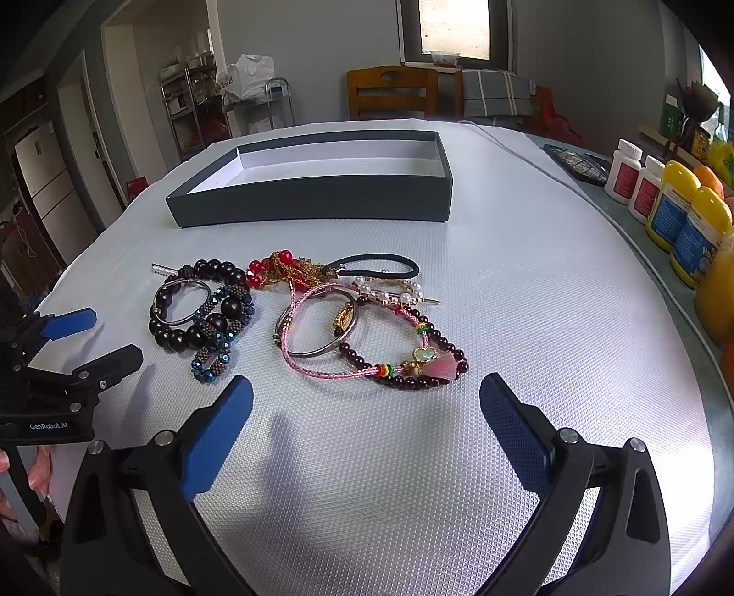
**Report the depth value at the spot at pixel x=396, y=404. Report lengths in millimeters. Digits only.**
125

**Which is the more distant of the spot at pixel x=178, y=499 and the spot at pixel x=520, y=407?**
spot at pixel x=520, y=407

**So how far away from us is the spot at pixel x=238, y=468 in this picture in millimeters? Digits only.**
104

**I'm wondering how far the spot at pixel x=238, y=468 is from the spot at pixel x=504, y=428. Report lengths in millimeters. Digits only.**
114

